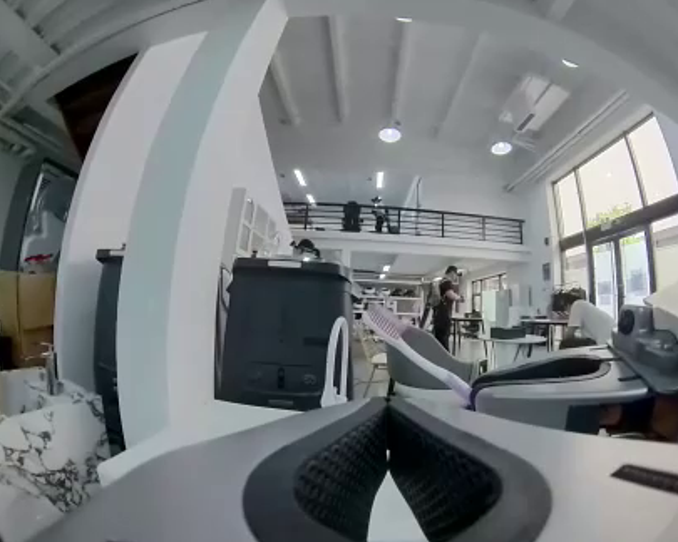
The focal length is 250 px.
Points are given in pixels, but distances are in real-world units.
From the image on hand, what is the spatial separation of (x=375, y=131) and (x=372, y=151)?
557mm

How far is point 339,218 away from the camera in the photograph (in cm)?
679.3

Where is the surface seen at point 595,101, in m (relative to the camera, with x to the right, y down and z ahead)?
(4.463, -3.188, 2.607)

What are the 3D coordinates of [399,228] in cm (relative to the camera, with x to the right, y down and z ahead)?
(157.5, -114.3, 648.4)

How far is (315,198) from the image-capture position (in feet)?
23.040

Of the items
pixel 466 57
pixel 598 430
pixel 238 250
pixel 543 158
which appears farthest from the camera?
pixel 543 158

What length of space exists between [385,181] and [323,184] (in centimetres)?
171.4

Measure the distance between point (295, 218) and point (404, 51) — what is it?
4793mm

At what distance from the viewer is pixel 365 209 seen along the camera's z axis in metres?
6.815

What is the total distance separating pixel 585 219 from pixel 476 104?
3611 mm

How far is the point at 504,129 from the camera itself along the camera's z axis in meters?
4.845

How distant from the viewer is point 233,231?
232.9cm

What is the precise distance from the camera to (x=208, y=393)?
79.9 cm

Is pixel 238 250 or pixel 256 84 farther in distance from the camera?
pixel 238 250

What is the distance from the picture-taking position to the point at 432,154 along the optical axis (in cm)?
616.3

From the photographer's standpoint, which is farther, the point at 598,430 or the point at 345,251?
the point at 345,251

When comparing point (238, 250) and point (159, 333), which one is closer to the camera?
point (159, 333)

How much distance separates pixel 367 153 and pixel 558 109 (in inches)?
187.02

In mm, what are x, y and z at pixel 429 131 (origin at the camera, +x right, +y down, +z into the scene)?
(2254, -3699, 5810)

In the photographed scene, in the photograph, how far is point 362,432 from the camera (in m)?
0.080

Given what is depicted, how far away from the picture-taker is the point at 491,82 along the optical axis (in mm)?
3811

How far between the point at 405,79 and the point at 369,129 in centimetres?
186.4

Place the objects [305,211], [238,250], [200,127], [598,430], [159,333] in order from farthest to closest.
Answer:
1. [305,211]
2. [238,250]
3. [200,127]
4. [159,333]
5. [598,430]
